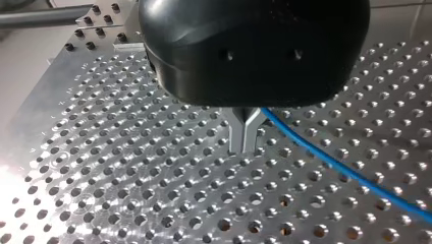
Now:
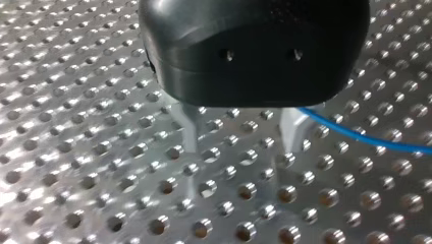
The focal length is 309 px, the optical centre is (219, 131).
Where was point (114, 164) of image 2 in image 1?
out of view
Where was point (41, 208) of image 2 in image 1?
out of view
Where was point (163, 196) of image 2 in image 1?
out of view
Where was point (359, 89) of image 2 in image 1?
[423, 185]
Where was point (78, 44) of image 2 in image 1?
[159, 143]
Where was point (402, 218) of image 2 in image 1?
out of view
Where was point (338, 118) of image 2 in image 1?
[405, 219]
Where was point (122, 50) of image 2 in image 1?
[196, 148]
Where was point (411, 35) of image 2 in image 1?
out of view
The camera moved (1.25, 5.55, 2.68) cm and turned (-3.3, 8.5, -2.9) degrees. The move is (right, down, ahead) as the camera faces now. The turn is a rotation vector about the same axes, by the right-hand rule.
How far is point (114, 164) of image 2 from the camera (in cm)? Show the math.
Same point in image 1: out of view, so can't triangulate
Depth ≈ 16.7 cm
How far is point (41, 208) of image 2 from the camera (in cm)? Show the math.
Same point in image 1: out of view, so can't triangulate
Depth ≈ 15.3 cm
